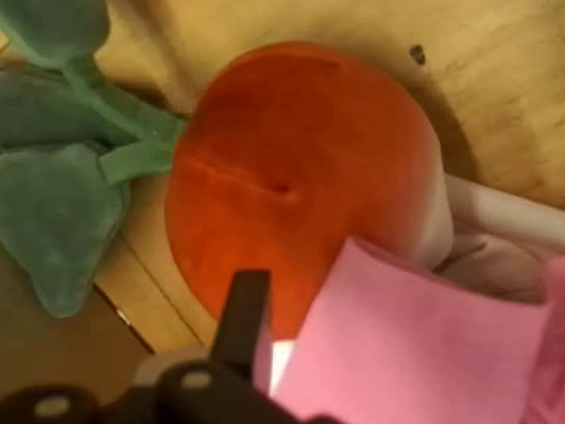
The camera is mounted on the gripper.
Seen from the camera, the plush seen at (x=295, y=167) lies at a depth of 19 centimeters.
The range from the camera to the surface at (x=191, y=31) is 26 centimeters.
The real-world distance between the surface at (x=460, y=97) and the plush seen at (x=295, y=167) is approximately 7 centimeters.
